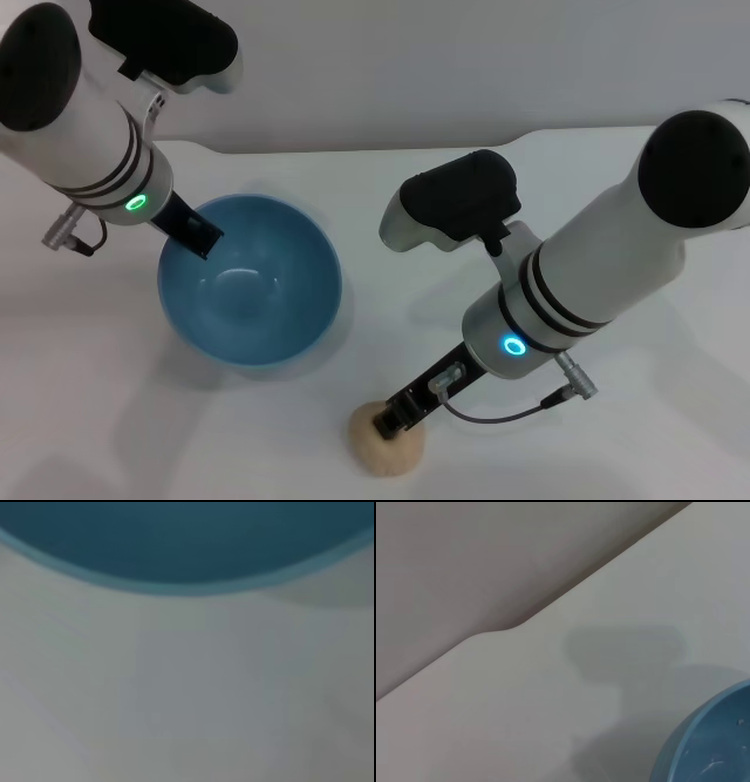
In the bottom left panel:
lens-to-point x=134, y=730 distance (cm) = 26
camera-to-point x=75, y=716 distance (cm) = 27
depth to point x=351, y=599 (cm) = 25
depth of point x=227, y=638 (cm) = 26
